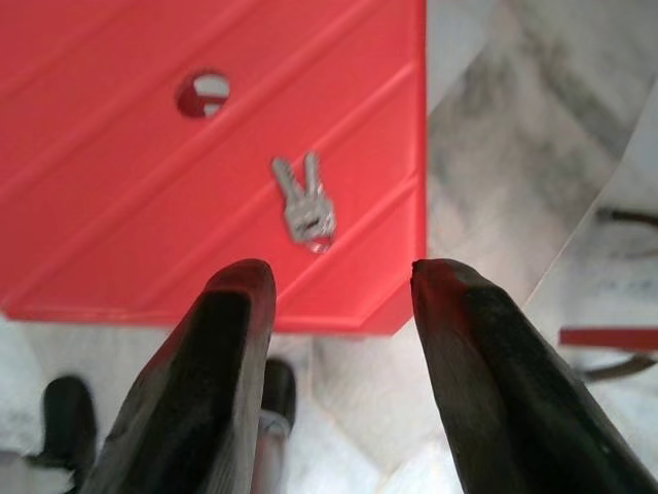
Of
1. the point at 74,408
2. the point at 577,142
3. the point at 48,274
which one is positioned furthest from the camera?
the point at 577,142

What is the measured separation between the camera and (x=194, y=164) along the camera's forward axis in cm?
22.9

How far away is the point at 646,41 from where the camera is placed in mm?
764

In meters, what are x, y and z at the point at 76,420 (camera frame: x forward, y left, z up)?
(0.605, 0.373, -0.265)

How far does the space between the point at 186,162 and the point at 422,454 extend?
1.935 ft

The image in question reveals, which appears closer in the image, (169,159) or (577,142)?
(169,159)

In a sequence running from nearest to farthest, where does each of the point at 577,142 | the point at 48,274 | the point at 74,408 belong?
the point at 48,274 < the point at 74,408 < the point at 577,142

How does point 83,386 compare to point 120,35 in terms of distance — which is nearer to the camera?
point 120,35

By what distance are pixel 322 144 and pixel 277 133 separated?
0.03 meters

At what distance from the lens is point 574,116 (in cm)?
71.3

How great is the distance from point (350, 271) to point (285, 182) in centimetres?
6.1

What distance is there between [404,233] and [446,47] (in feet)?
2.00

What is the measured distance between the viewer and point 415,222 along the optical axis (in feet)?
0.76

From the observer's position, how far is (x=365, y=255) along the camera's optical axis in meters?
0.23

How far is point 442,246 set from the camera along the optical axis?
673mm

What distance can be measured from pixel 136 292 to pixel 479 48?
2.355ft

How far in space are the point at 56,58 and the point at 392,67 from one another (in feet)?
0.64

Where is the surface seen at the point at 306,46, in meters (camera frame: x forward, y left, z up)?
(0.240, 0.013, 0.114)

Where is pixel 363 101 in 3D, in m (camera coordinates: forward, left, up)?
(0.237, -0.020, 0.081)

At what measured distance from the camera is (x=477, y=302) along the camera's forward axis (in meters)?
0.07

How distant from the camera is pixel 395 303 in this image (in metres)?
0.23

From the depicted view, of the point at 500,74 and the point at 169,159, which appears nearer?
the point at 169,159

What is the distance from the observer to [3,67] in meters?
0.23
